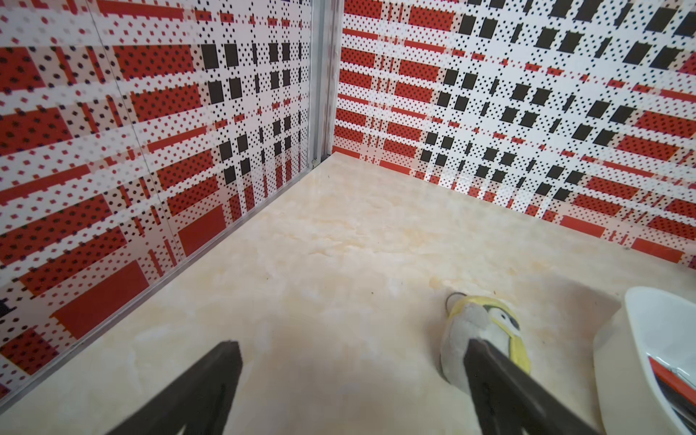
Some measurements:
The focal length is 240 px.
Tell me the distance between the camera and the surface at (577,305). Answer in inches. Digits only.
11.6
Tell me the distance between the camera and the surface at (221,261). Answer in inches. Digits only.
10.6
Tell me the distance between the camera and the surface at (201,345). Answer in inches. Digits only.
7.9
Tell me the distance between the camera and the surface at (137,278). Answer in inches. Digits only.
10.4
Tell me the distance between the camera and the surface at (201,34). Answer in inches. Digits only.
9.7
Tell me the distance between the camera and the surface at (162,131). Answer in inches. Digits only.
9.5
